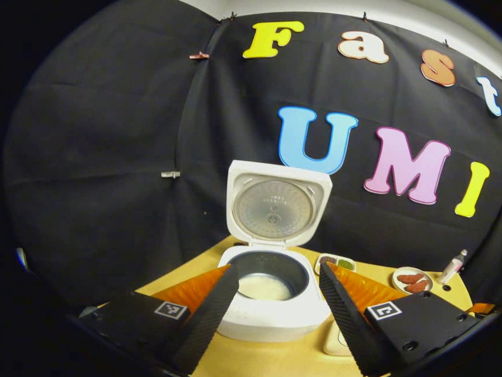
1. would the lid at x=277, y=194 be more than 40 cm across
No
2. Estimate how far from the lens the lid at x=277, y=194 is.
Around 17.2 in
